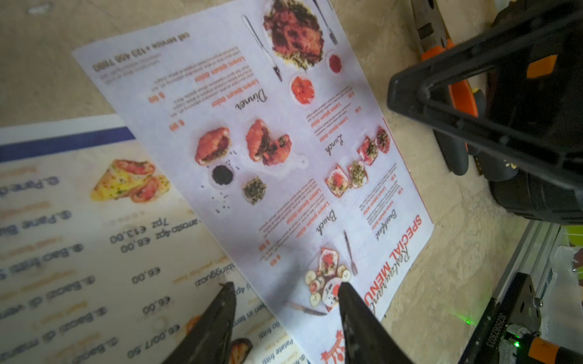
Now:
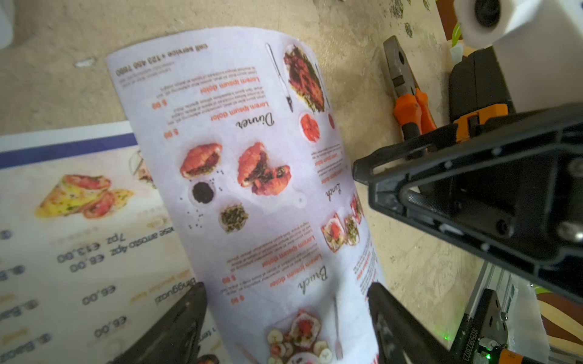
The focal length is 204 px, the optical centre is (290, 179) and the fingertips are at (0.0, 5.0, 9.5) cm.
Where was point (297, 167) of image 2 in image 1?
[295, 134]
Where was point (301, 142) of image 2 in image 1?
[295, 109]
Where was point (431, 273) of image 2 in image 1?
[455, 254]
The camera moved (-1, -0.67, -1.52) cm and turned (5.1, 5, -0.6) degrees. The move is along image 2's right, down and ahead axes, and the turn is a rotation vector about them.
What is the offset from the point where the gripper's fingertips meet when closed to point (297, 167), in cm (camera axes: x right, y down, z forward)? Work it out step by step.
Same point in image 1: (295, 134)
Lens distortion: small
Without the rotation = (295, 134) rotated by (-5.1, -5, 0.6) degrees = (278, 153)
Shift in x = 278 - 297 = -19 px
Pixels from centre = 278 - 290 = -12 px
Depth = (focal length * move right - pixels from centre * move ahead) / shift = (204 * (-1) - (-12) * (-1.52)) / (-19) = (-204 - 18.24) / (-19) = -222.24 / (-19) = 11.7 cm
Right of the camera = (x - centre x) * depth / focal length = (297 - 290) * 11.7 / 204 = 0.4 cm
Down from the camera = (y - centre y) * depth / focal length = (167 - 179) * 11.7 / 204 = -0.7 cm
From the fingertips = (right, down, depth) - fingertips = (0.4, -0.7, 11.7) - (0.0, 5.0, 9.5) = (0.4, -5.7, 2.2) cm
Between the fingers? no
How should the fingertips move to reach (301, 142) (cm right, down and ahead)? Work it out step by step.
Same point in image 1: (295, 109)
Lens distortion: small, but non-square pixels can throw off triangulation
Depth ≈ 11.4 cm
Right of the camera ≈ 0.6 cm
Down from the camera ≈ -1.9 cm
From the fingertips = (right, down, depth) - fingertips = (0.6, -1.9, 11.4) - (0.0, 5.0, 9.5) = (0.6, -6.9, 1.9) cm
Between the fingers? no
